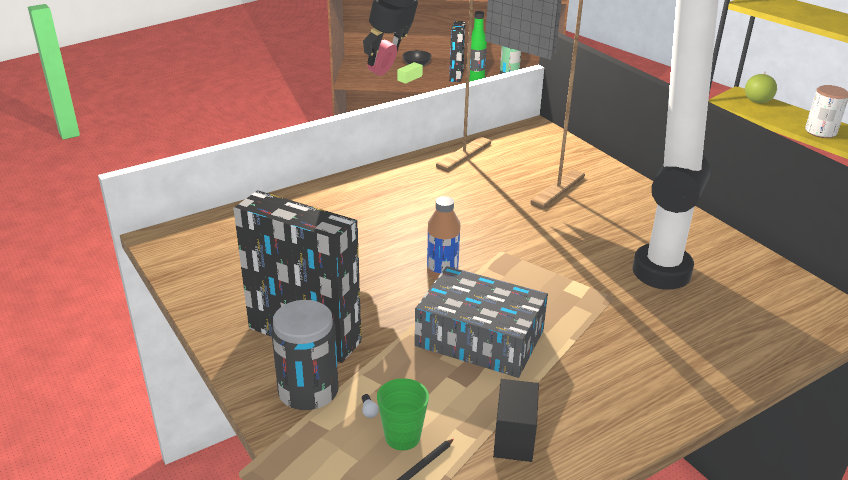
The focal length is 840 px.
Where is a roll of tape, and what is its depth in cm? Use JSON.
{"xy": [384, 58], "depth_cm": 151.6}
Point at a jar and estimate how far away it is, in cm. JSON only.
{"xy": [305, 354], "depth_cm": 110.7}
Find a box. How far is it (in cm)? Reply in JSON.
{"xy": [480, 320], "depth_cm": 122.4}
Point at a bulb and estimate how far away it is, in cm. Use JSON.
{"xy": [369, 407], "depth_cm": 114.9}
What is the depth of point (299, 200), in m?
1.639
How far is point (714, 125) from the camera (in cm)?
154.8
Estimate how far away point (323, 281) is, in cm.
118.2
